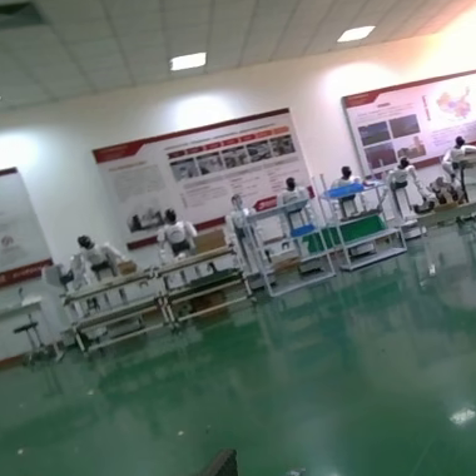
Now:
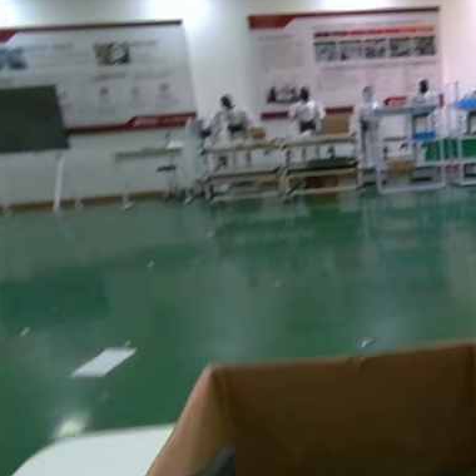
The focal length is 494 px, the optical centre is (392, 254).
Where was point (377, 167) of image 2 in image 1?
[263, 271]
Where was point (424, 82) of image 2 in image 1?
[290, 179]
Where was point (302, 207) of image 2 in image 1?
[193, 331]
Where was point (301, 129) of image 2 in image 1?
[174, 252]
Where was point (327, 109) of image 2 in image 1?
[198, 226]
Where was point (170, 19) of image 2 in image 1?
[2, 169]
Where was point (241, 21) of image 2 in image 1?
[85, 157]
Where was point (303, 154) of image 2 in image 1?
[182, 277]
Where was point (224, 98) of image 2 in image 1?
[81, 238]
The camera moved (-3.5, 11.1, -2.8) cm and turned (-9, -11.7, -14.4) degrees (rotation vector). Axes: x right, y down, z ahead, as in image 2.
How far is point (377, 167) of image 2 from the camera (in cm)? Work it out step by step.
Same point in image 1: (263, 271)
Lens distortion: small
With the camera's turn undone = (263, 271) rotated by (9, 11.7, 14.4) degrees = (374, 175)
Disparity in y = 175 - 167 = 8 px, too small to triangulate
Depth by eye ≈ 656.7 cm
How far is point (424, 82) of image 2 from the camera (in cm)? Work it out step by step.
Same point in image 1: (290, 179)
Lens distortion: small
With the camera's turn undone = (290, 179) rotated by (9, 11.7, 14.4) degrees = (422, 88)
Disparity in y = 88 - 82 = 6 px, too small to triangulate
Depth by eye ≈ 690.0 cm
